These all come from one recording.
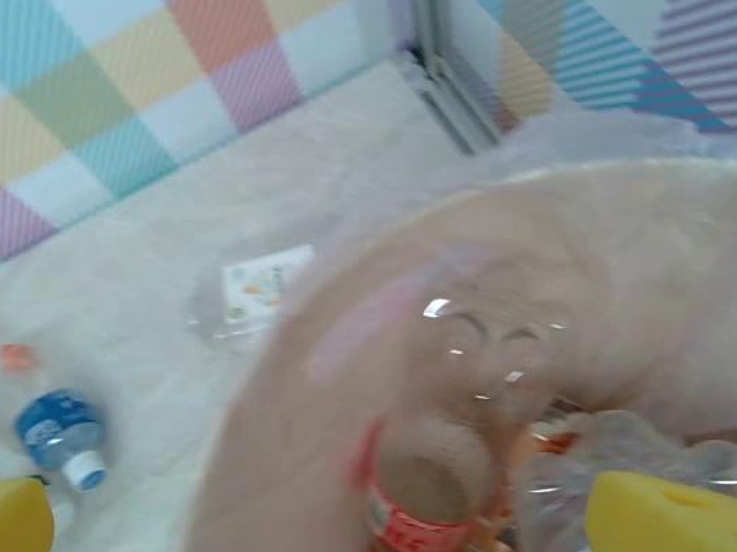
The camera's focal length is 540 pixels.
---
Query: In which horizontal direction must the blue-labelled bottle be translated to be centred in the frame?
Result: Right
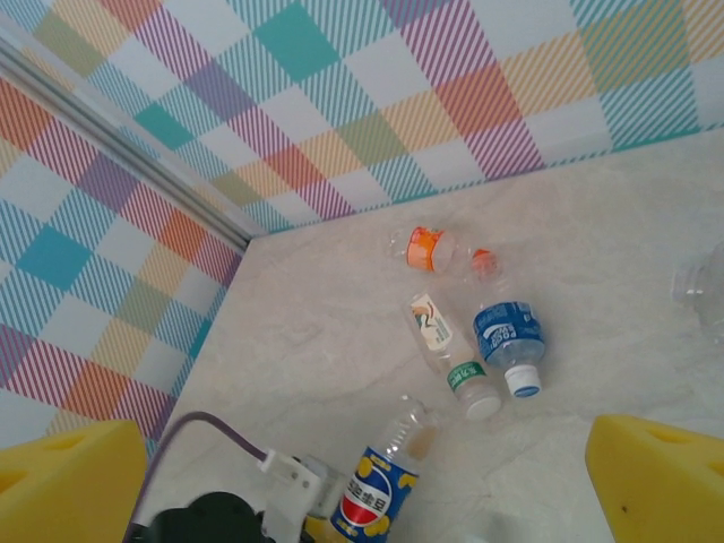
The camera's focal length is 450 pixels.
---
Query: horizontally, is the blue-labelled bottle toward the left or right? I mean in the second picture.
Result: Right
